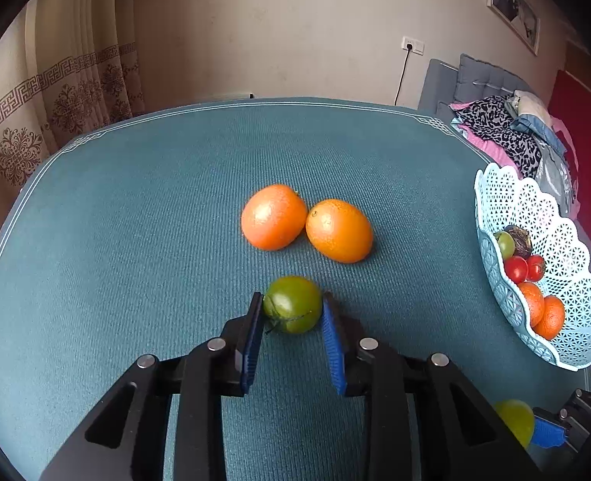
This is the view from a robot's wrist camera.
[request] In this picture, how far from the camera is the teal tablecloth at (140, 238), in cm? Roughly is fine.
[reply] about 15 centimeters
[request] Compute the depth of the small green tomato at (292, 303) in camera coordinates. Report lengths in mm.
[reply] about 106 millimeters
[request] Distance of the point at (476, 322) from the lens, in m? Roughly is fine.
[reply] about 0.13 meters
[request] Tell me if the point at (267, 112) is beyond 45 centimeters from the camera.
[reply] nope
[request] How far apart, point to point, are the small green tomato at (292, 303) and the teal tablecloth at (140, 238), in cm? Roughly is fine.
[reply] about 12 centimeters
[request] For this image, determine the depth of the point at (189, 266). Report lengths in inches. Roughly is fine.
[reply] about 5 inches
